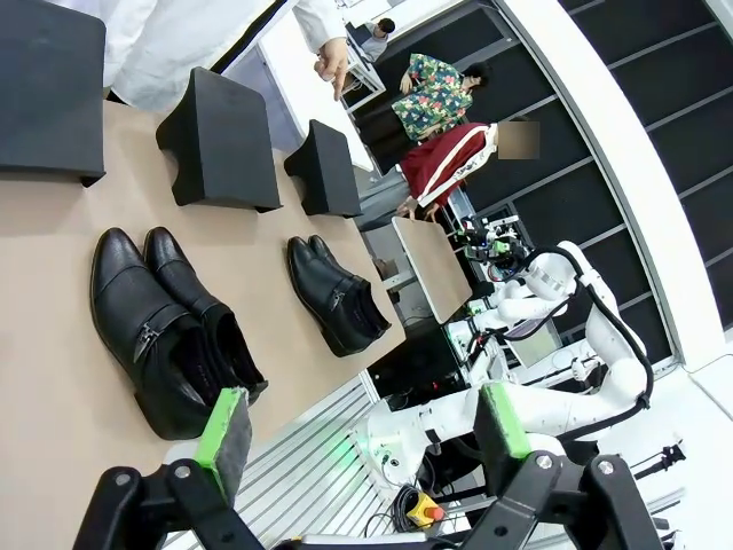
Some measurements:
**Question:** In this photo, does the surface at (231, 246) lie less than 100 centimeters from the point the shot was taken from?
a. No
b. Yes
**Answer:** b. Yes

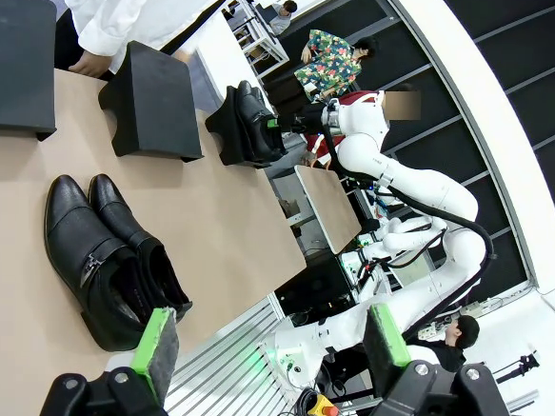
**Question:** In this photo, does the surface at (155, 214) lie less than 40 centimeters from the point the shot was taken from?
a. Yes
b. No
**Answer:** b. No

